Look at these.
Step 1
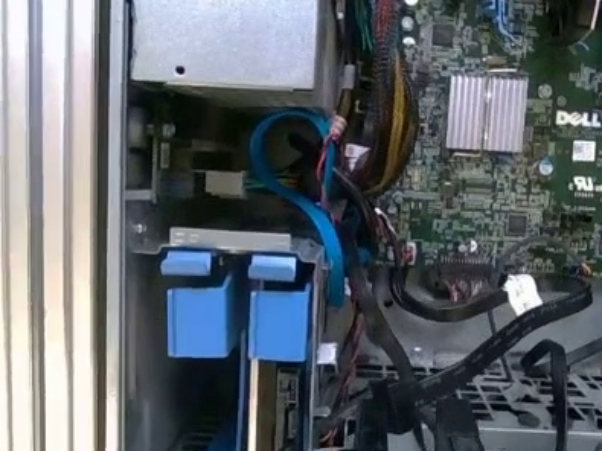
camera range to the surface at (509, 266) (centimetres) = 34
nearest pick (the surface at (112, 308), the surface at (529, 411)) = surface at (112, 308)
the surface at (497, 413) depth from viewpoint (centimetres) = 29
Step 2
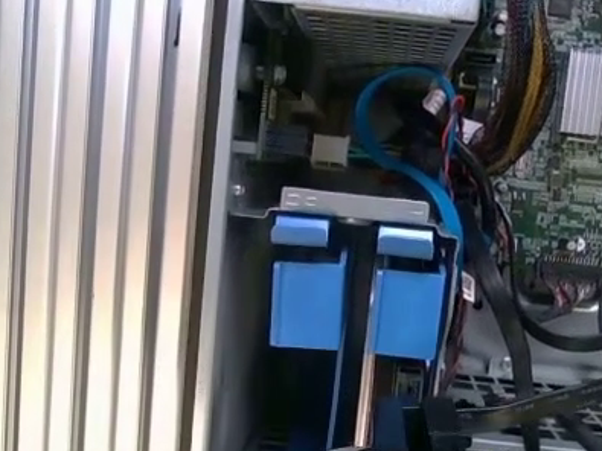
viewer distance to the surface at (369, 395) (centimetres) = 19
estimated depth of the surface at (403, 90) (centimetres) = 25
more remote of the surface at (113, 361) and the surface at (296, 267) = surface at (113, 361)
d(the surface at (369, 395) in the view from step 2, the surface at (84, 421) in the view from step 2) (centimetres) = 24
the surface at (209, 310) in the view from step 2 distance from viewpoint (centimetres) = 18
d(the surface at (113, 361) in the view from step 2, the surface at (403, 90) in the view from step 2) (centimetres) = 23
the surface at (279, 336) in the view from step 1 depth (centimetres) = 22
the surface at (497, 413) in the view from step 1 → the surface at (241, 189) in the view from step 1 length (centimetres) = 17
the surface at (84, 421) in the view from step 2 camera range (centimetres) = 37
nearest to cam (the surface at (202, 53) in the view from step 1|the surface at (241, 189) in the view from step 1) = surface at (202, 53) in the view from step 1
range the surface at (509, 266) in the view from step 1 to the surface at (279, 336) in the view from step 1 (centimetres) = 18
